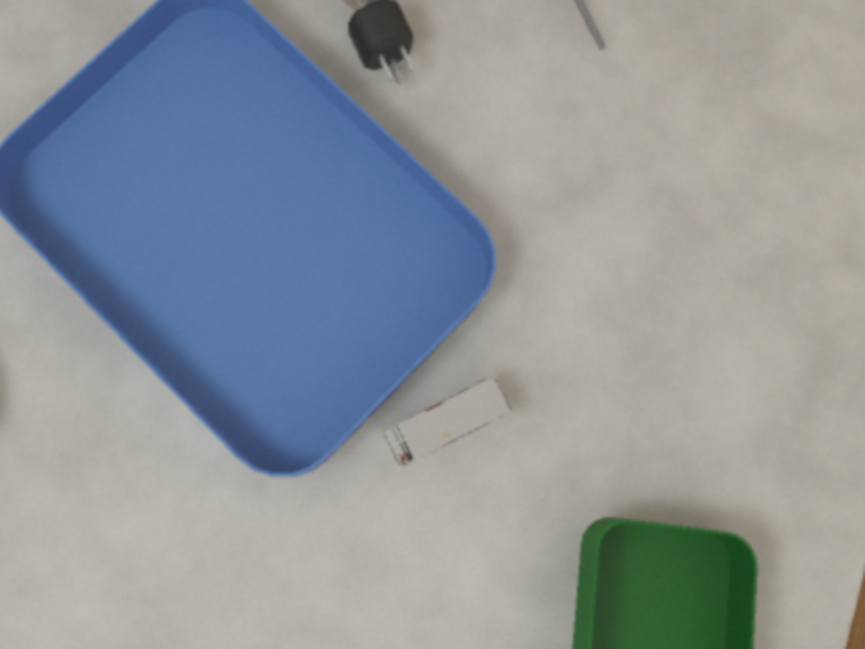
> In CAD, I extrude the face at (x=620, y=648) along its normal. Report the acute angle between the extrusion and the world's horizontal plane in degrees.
90°
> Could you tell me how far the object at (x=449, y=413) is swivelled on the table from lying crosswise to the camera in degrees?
27°
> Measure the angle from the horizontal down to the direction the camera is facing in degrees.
81°
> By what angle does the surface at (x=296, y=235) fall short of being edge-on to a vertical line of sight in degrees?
90°
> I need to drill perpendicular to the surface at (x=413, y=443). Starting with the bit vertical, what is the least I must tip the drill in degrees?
0°
